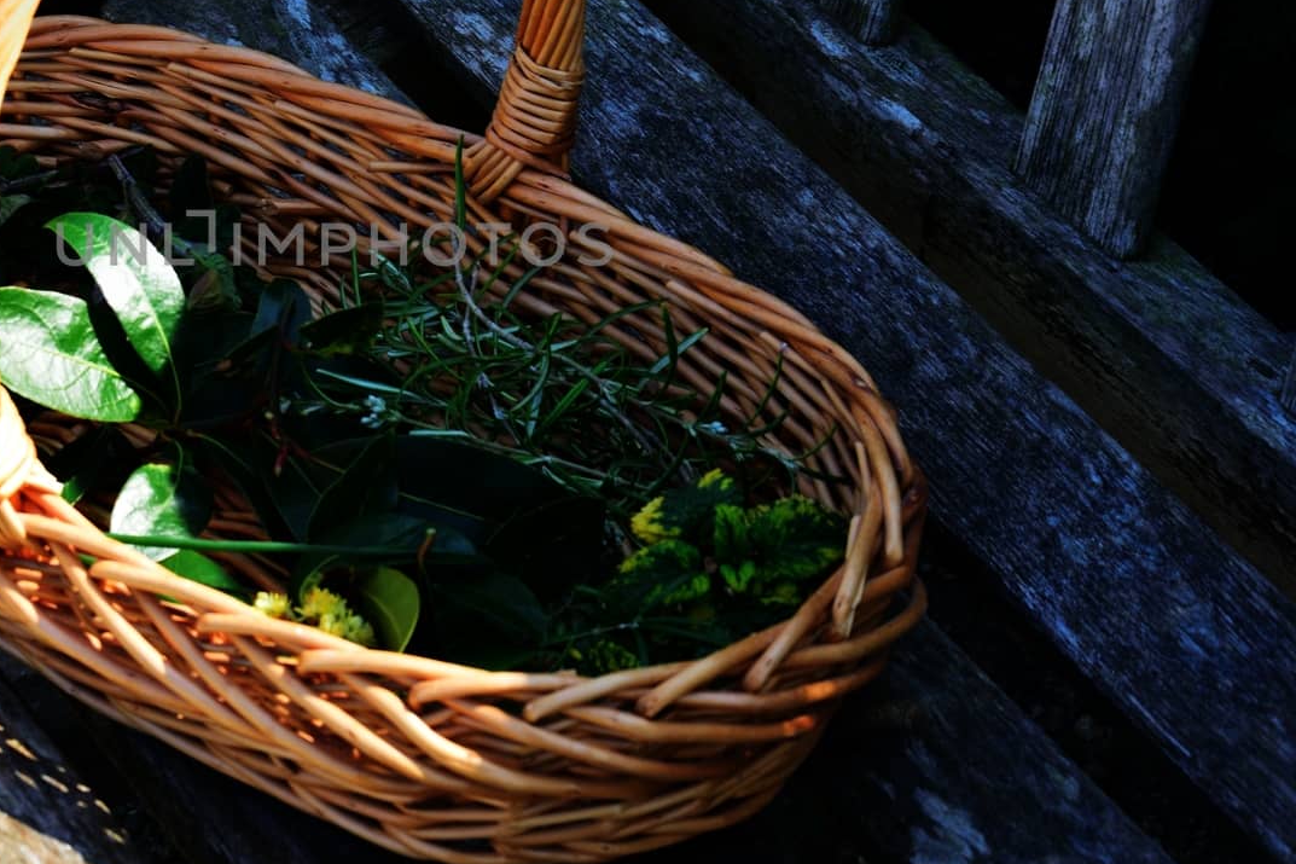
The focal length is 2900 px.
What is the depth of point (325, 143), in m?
1.019
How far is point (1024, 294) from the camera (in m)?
1.009
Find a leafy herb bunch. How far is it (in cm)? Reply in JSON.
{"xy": [359, 428], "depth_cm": 92.0}
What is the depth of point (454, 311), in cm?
97.5
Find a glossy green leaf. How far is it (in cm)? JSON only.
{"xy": [127, 279], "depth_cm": 90.0}
